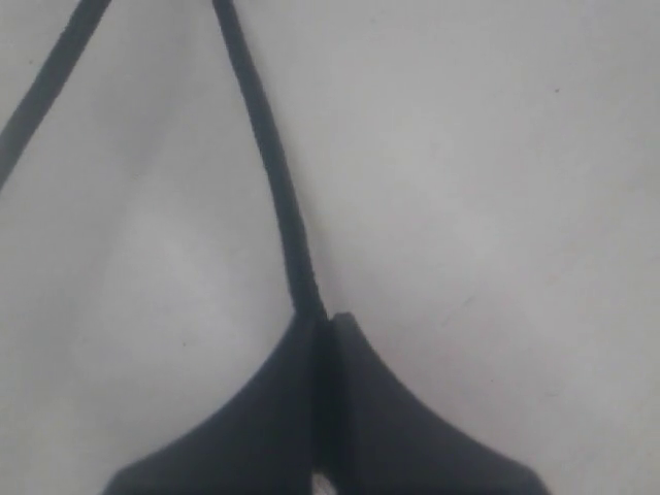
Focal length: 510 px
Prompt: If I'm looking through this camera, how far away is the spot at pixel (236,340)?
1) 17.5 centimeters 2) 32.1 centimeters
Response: 1

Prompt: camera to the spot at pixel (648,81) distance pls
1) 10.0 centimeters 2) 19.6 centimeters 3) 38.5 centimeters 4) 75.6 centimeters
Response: 2

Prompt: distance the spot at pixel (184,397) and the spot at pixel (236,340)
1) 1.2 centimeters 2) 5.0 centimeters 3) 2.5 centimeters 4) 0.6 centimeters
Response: 3

